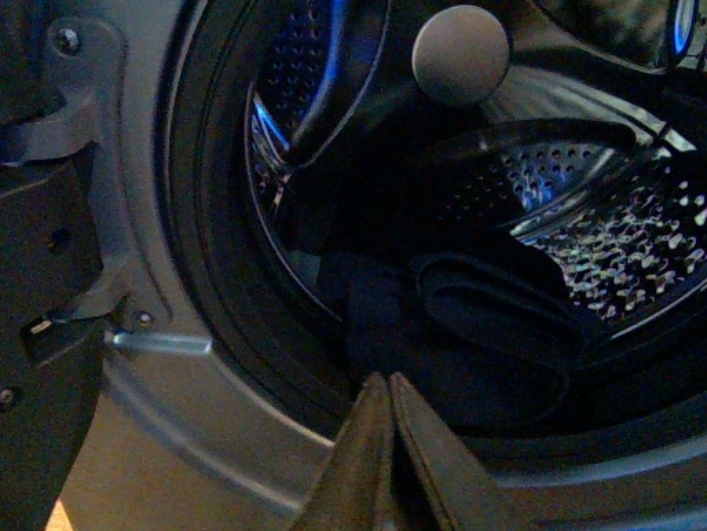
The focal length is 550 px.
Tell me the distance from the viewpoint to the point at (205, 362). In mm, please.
approx. 313 mm
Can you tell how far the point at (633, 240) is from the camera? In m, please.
approx. 0.636 m
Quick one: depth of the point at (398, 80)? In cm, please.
approx. 65.4 cm
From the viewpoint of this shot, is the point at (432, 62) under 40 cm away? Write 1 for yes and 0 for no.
0
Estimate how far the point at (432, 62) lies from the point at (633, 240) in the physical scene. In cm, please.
approx. 30.4 cm
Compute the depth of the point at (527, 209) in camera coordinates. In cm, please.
approx. 73.0 cm
